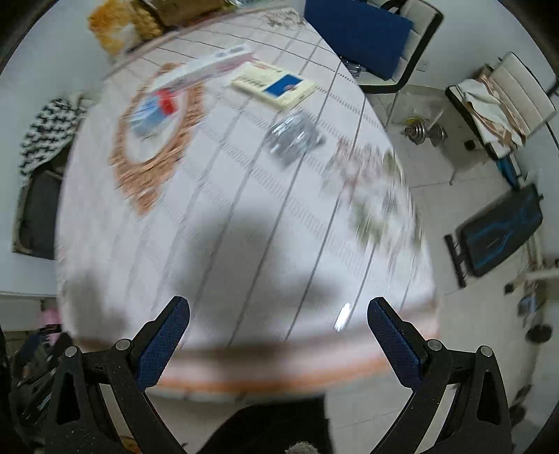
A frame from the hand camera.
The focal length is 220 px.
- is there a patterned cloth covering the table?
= yes, there is
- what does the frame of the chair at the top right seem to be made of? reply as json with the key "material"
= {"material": "metal"}
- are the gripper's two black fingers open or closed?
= open
- how far is it the dumbbell near 424,132 to the spot at 205,397
Give it in centimeters. Leave out the unit.
= 136.5
